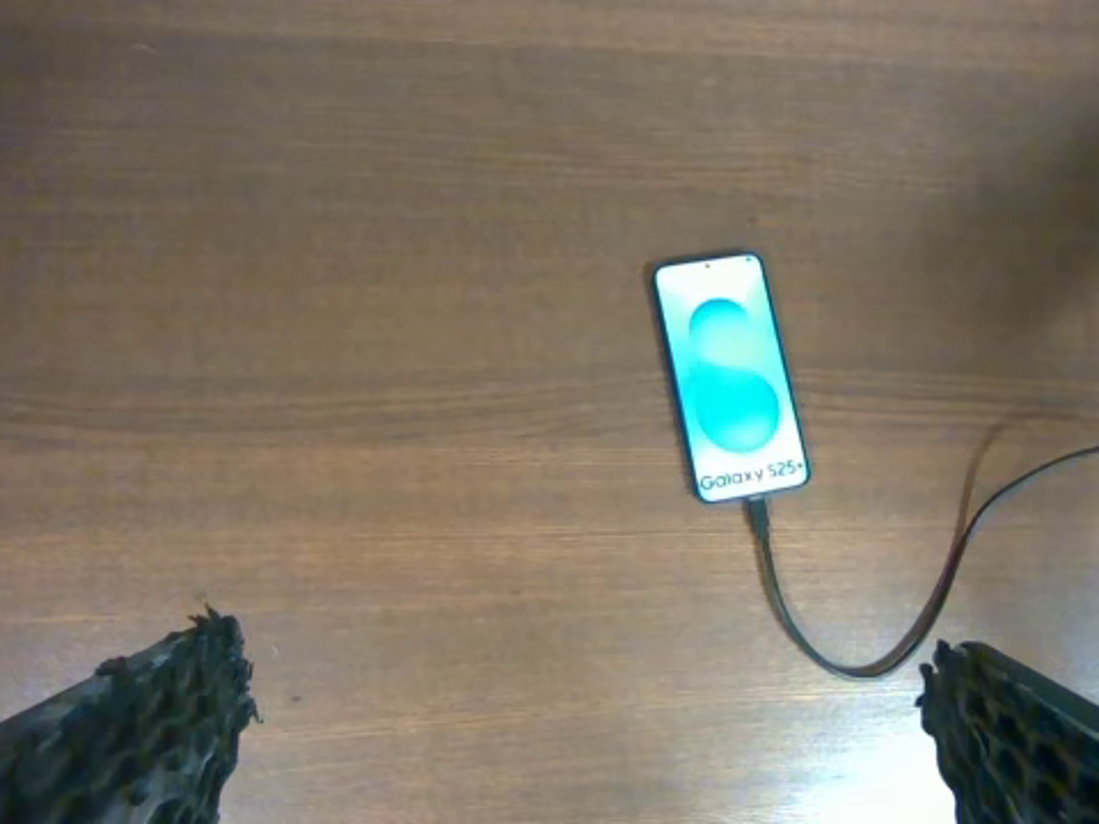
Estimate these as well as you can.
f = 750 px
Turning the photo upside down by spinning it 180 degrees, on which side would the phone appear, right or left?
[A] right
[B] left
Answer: [B] left
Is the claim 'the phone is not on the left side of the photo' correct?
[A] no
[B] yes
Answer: [B] yes
